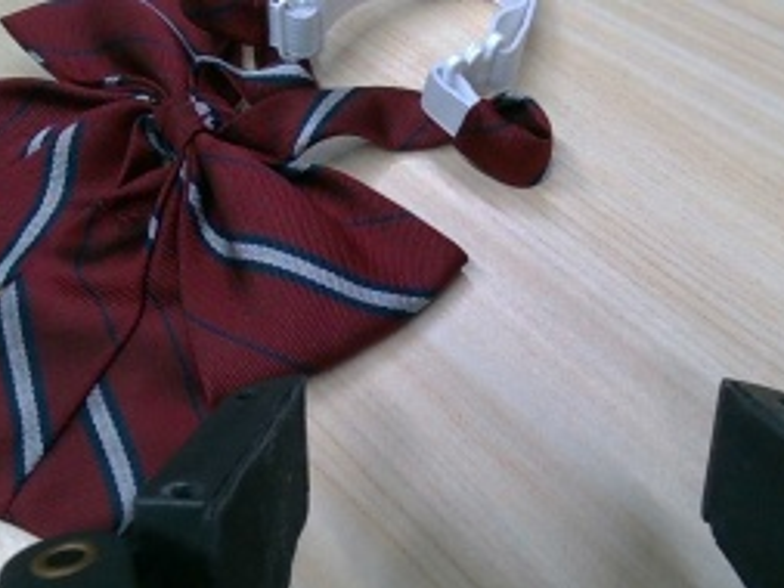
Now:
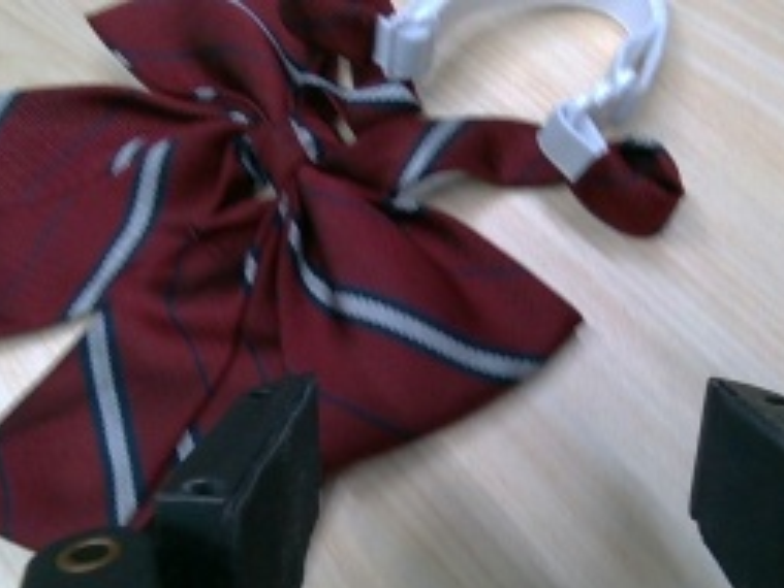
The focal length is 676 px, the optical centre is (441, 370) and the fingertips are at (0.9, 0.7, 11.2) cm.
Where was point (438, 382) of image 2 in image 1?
[334, 319]
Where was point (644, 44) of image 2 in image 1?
[517, 17]
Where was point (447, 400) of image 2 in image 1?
[343, 336]
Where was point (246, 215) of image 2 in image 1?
[149, 183]
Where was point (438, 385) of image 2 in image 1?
[334, 322]
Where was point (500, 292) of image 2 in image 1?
[391, 238]
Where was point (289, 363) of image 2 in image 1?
[189, 310]
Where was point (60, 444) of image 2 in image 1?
out of view
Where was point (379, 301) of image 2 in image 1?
[275, 249]
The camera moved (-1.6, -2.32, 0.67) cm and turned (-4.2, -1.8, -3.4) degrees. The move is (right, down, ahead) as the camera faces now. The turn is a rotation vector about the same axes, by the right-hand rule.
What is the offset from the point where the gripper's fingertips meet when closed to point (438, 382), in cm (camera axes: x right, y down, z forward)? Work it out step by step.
Same point in image 1: (334, 319)
Lens distortion: small
Corrected for the turn = (334, 319) rotated by (4.2, 1.8, 3.4) degrees = (360, 263)
Shift in y = 263 - 382 = -119 px
Pixels from centre = 263 - 370 = -107 px
Depth = (focal length · move down - pixels from centre · move ahead) / shift = (676 · (-2.32) - (-107) · 0.67) / (-119) = (-1568.32 - (-71.69)) / (-119) = -1496.63 / (-119) = 12.6 cm
Right of the camera = (x - centre x) · depth / focal length = (438 - 441) · 12.6 / 676 = -0.1 cm
Down from the camera = (y - centre y) · depth / focal length = (382 - 370) · 12.6 / 676 = 0.2 cm
Offset = (right, down, depth) - fingertips = (-0.1, 0.2, 12.6) - (0.9, 0.7, 11.2) = (-1.0, -0.5, 1.4) cm
If I closed now, would that point be between the fingertips? maybe
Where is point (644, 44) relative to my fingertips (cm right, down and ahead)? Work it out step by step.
Same point in image 1: (517, 17)
Lens distortion: small
Corrected for the turn = (517, 17) rotated by (4.2, 1.8, 3.4) degrees = (566, -44)
Shift in y = -44 - 44 = -88 px
Pixels from centre = -44 - 370 = -414 px
Depth = (focal length · move down - pixels from centre · move ahead) / shift = (676 · (-2.32) - (-414) · 0.67) / (-88) = (-1568.32 - (-277.38)) / (-88) = -1290.94 / (-88) = 14.7 cm
Right of the camera = (x - centre x) · depth / focal length = (644 - 441) · 14.7 / 676 = 4.4 cm
Down from the camera = (y - centre y) · depth / focal length = (44 - 370) · 14.7 / 676 = -7.1 cm
Offset = (right, down, depth) - fingertips = (4.4, -7.1, 14.7) - (0.9, 0.7, 11.2) = (3.5, -7.8, 3.5) cm
If I closed now, would that point be between the fingertips? no
